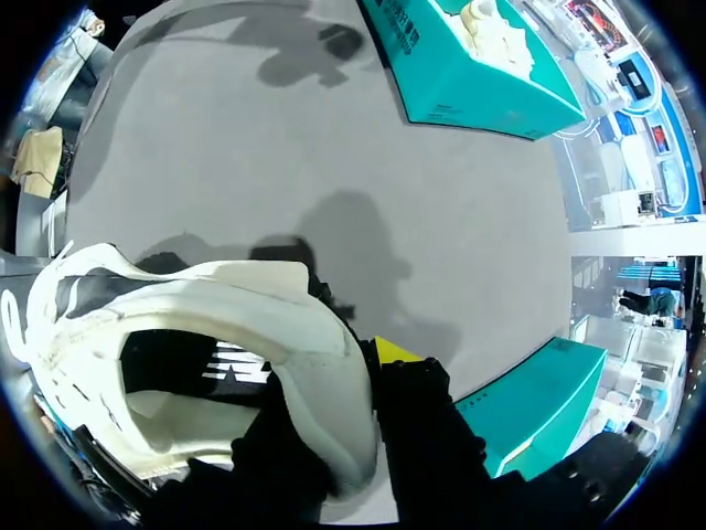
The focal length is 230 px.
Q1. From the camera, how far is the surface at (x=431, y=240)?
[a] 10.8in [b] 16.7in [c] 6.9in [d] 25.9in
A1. a

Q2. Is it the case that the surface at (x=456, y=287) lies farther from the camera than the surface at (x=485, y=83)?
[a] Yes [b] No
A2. a

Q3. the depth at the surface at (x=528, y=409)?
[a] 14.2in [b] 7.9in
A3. b

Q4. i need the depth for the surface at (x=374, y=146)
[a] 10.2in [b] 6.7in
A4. a

